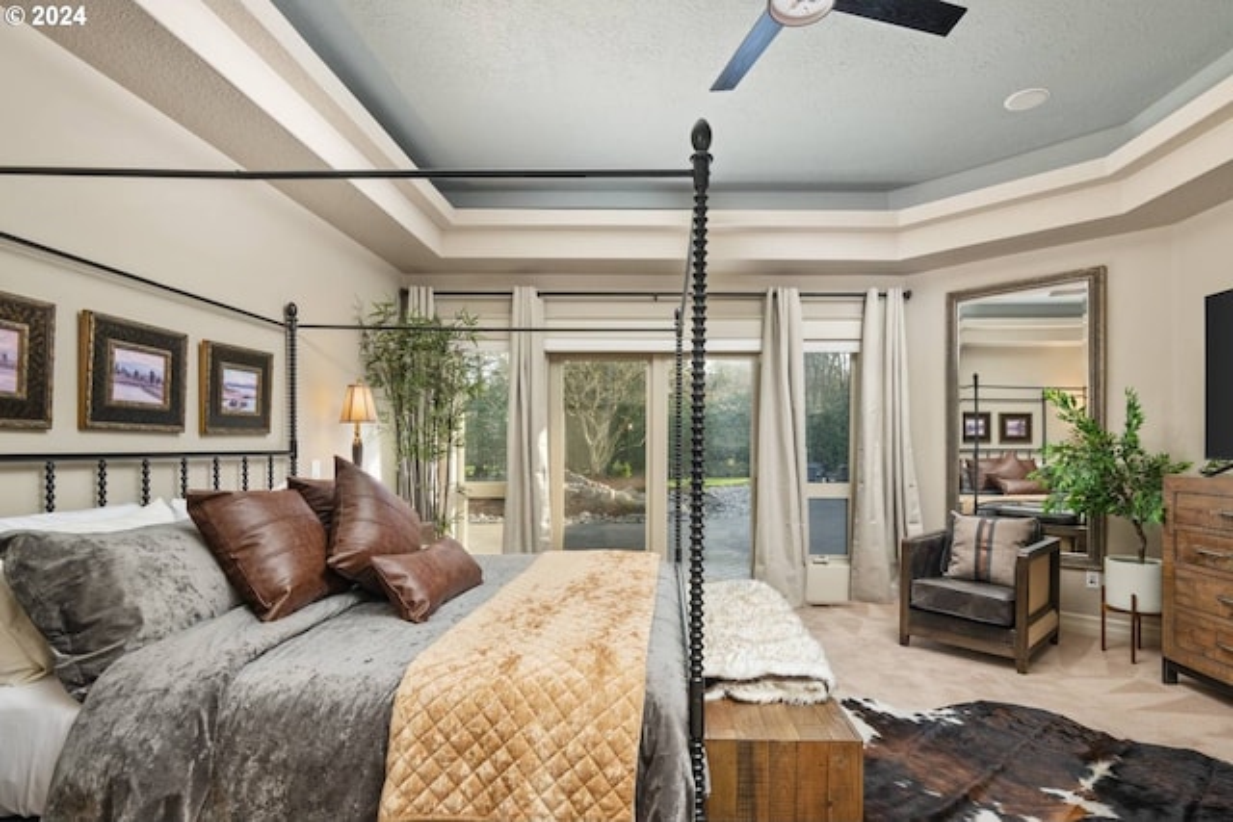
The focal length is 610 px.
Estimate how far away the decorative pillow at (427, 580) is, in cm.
207.0
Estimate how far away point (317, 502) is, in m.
2.373
